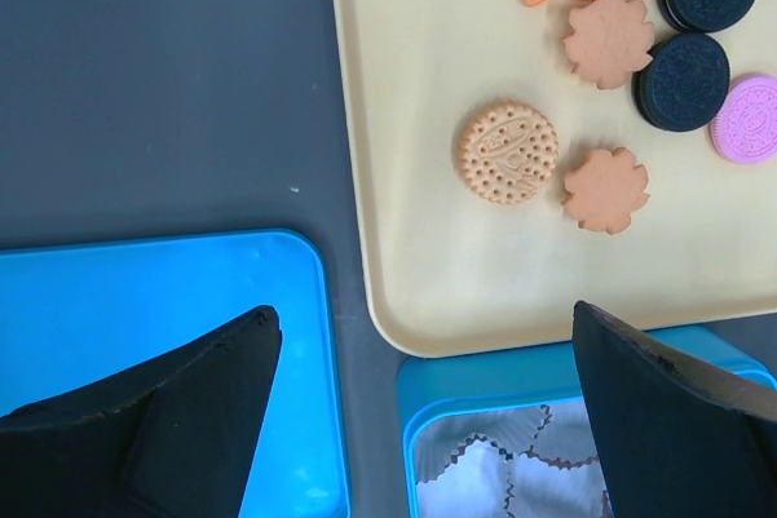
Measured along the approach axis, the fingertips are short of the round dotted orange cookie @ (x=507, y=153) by 0.11 m.
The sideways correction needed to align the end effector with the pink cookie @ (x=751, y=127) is 0.17 m to the right.
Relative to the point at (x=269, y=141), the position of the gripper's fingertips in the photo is lower.
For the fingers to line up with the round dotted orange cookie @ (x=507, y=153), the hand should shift 0.04 m to the right.
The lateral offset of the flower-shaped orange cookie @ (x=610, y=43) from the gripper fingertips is 0.09 m to the right.
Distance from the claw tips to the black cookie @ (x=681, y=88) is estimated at 0.18 m.
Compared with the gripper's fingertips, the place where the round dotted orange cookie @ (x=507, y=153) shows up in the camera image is higher.
